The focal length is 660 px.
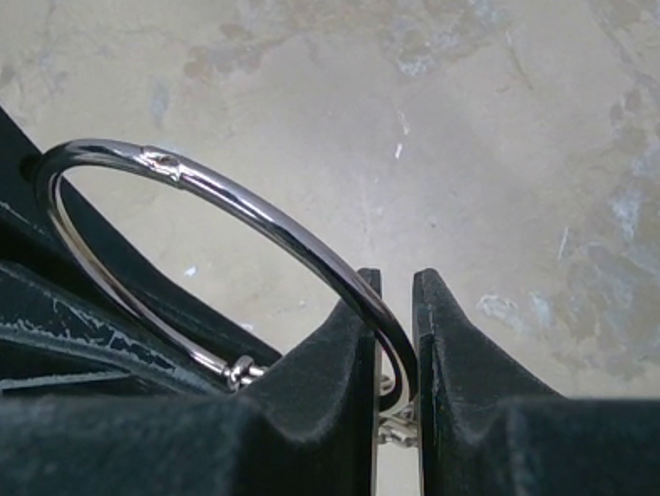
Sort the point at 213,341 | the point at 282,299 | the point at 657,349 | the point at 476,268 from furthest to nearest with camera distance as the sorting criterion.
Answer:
the point at 282,299 > the point at 476,268 > the point at 657,349 > the point at 213,341

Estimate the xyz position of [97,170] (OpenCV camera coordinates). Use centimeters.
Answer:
(-15.9, -5.4, 47.0)

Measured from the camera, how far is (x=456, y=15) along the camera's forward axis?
413 mm

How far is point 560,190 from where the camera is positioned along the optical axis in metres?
0.366

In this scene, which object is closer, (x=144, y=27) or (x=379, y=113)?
(x=379, y=113)

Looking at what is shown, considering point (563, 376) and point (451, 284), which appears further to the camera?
point (451, 284)

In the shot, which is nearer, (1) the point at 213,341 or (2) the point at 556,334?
(1) the point at 213,341

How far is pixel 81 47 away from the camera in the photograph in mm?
506

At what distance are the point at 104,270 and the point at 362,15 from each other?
32.5 centimetres

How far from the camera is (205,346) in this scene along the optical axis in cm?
17.2

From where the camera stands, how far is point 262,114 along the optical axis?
44.1cm

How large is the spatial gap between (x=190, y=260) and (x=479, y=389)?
14.47 inches

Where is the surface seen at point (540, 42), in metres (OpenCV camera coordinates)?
(0.130, -0.127, 0.391)

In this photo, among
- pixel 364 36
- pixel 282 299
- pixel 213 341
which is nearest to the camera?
pixel 213 341

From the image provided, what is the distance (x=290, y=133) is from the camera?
431mm

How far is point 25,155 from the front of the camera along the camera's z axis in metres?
0.163

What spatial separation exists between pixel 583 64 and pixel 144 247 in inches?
11.85

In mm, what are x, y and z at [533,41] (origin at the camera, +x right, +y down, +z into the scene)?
(127, -129, 392)

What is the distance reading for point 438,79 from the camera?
40.7cm

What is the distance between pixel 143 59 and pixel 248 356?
37.0cm

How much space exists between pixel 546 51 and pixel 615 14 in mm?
48

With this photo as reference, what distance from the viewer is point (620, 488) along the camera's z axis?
0.101 feet

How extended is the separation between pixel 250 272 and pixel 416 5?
0.670 feet
